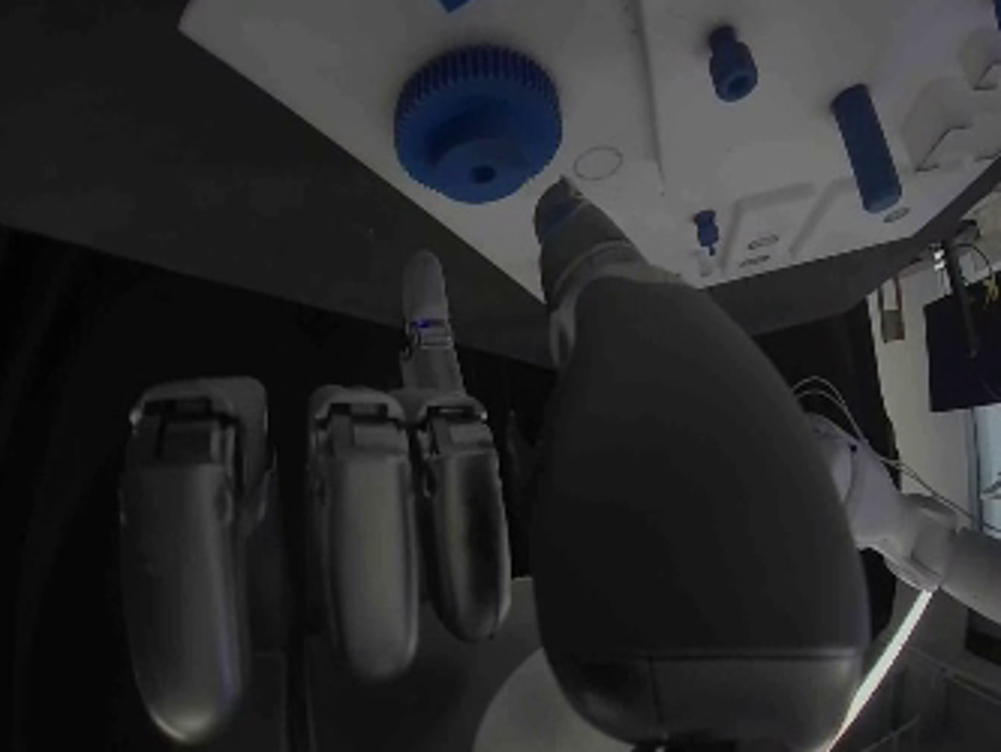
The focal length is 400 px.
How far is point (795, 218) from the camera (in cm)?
22.8
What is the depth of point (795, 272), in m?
0.367
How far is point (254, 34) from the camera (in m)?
0.088
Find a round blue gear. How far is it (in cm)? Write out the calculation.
Location: (473, 124)
Edge pixels: (422, 67), (530, 176)
Span in the image = √((530 − 422)² + (176 − 67)²) = 153 px
Actual span ≈ 4.7 cm
Distance from the camera = focal length × actual span / span in the image = 400 × 4.7 / 153 = 12.3 cm
